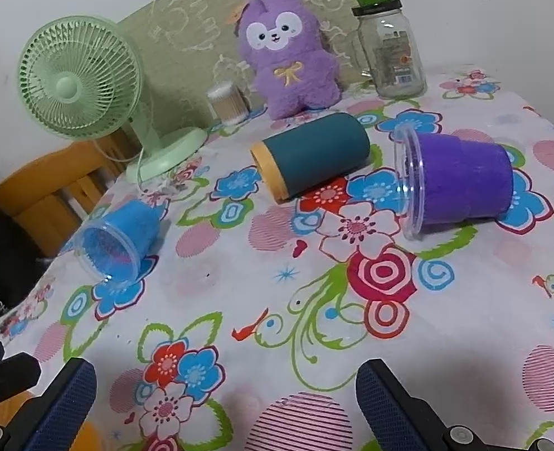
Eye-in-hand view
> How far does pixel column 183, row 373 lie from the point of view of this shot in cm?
21.0 centimetres
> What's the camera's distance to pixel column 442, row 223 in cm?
21.7 centimetres
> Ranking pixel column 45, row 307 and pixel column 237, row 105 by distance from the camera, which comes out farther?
pixel column 237, row 105
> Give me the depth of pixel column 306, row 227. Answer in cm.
28.7 centimetres
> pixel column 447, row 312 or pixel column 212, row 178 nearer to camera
pixel column 447, row 312
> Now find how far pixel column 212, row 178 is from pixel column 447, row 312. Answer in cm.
34.5 centimetres
